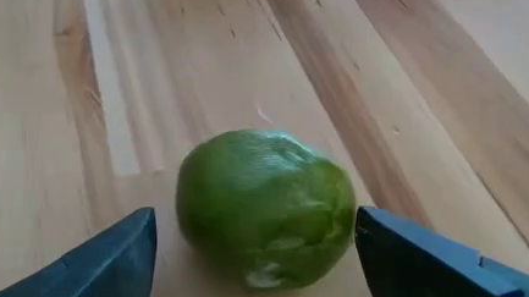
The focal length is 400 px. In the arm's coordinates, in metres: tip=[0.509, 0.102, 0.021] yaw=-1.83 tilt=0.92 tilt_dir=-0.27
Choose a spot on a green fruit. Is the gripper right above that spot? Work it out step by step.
Green fruit: pixel (265, 209)
Spot straight below the gripper: (263, 225)
Gap right in the image: about -0.001 m
Gap up in the image: about -0.001 m
Image right, in the arm's axes = (cos(yaw), sin(yaw)) = (cos(-1.83), sin(-1.83)) = (-0.256, -0.967)
Image up, in the arm's axes = (-sin(yaw), cos(yaw)) = (0.967, -0.256)
Move = gap right * image right + gap up * image up = -0.001 * (-0.256, -0.967) + (-0.001) * (0.967, -0.256) = (-0.001, 0.001) m
New position = tip + move = (0.509, 0.102) + (-0.001, 0.001) = (0.508, 0.103) m
Distance to move = sqrt((-0.001)^2 + 0.001^2) = 0.001 m
Lined up (within 0.02 m)? 0.001 < 0.02, so yes
